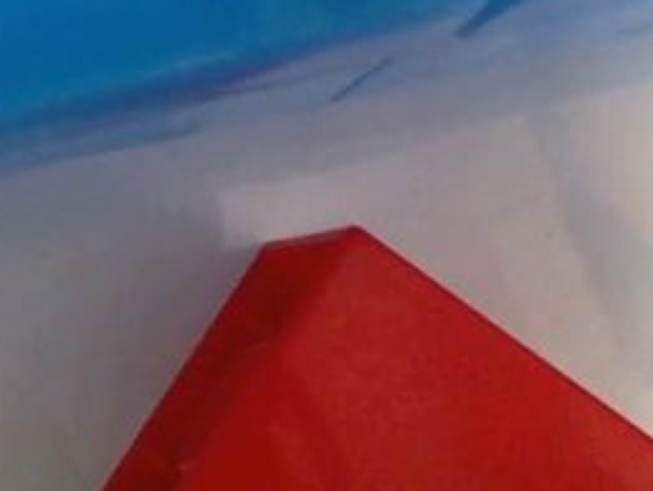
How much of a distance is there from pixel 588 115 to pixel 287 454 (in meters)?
0.059

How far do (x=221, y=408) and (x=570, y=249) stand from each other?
0.051 metres

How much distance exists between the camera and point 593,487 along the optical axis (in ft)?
0.245

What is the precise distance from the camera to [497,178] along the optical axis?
0.352 ft

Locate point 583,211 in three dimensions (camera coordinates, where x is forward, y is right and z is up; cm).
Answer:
(11.0, 2.8, 0.4)

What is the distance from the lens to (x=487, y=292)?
10.7 centimetres

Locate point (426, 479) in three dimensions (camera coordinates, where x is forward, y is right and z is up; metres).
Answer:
(0.072, 0.007, -0.017)

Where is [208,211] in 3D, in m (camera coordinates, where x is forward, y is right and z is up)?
(0.100, -0.012, 0.003)

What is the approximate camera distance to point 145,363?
9.8 cm

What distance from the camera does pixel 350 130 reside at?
10.3cm

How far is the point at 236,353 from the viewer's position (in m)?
0.082

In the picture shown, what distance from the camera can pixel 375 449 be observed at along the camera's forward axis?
7.1 centimetres

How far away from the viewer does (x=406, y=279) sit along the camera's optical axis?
0.240ft

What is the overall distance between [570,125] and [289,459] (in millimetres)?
57

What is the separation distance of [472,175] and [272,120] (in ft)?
0.073

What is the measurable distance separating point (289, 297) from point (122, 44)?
3.6 centimetres

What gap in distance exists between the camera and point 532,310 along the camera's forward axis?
10.8cm
